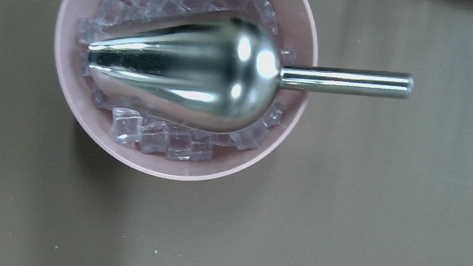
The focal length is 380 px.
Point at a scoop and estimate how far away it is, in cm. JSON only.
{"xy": [211, 74], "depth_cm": 28.0}
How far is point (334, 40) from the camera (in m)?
0.398
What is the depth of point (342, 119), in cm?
40.2
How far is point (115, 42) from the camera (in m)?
0.289
